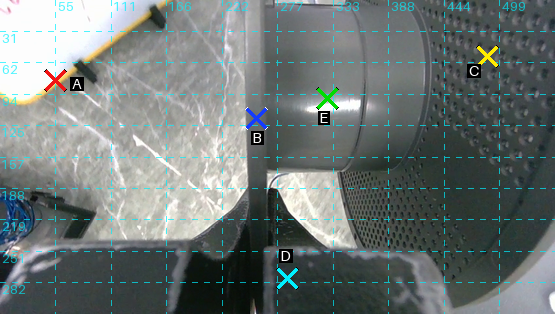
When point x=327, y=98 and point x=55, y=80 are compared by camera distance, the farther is point x=55, y=80.
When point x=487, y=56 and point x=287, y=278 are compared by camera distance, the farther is point x=487, y=56.
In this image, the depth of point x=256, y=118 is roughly 6 centimetres.
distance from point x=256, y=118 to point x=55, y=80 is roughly 49 centimetres
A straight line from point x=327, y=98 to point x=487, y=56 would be 5 centimetres long.
